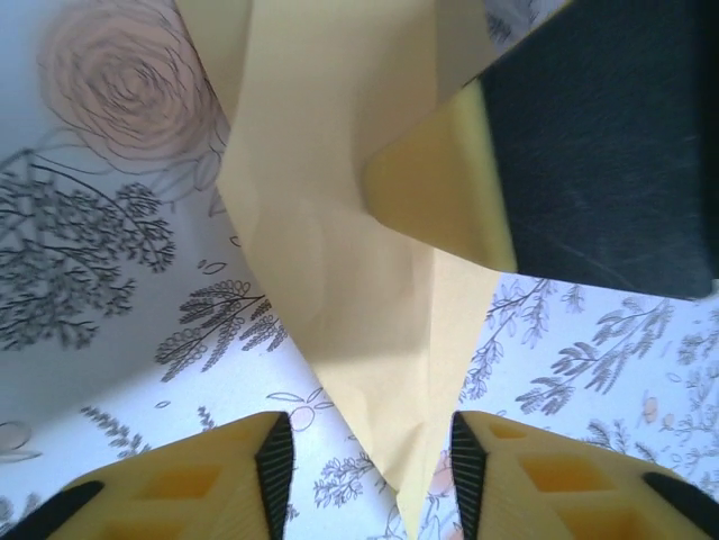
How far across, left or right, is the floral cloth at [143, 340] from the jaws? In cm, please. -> Left: 6.0 cm.
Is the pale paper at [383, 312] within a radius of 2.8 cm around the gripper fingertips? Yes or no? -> No.
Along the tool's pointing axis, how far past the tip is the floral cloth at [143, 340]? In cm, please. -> 2.6 cm.
